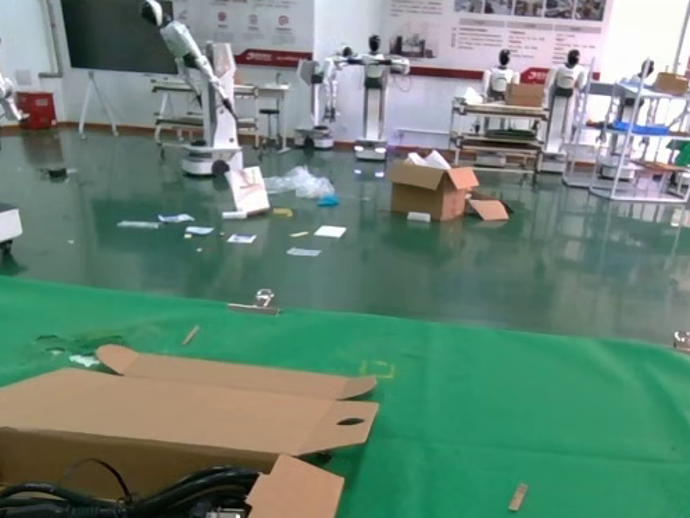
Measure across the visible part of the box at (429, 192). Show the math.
Real size ≈ 56.8 cm
Edges: (391, 189), (465, 195)
Apparent size = √((465 - 391)² + (195 - 189)²) = 74 px
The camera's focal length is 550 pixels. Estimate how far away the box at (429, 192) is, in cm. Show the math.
Depth = focal length × real size / apparent size = 550 × 56.8 / 74 = 422.2 cm
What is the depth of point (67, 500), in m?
0.366
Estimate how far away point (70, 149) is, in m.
5.295
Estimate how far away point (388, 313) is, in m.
2.719
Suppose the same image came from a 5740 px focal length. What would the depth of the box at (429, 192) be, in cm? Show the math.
Depth = focal length × real size / apparent size = 5740 × 56.8 / 74 = 4405.8 cm
